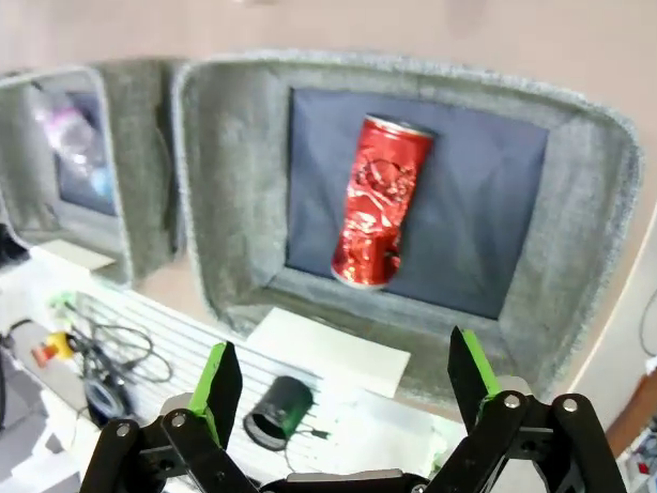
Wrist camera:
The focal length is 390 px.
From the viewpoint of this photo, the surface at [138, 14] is 34 cm away.
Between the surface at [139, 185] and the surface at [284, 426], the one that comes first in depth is the surface at [139, 185].
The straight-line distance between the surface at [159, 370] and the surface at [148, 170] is 57 cm.
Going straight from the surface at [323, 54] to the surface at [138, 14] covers 30 cm.
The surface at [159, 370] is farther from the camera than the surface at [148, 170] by 42 cm.
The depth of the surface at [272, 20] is 30 cm.
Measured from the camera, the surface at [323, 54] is 19 cm away.
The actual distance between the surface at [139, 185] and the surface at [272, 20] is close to 19 cm.
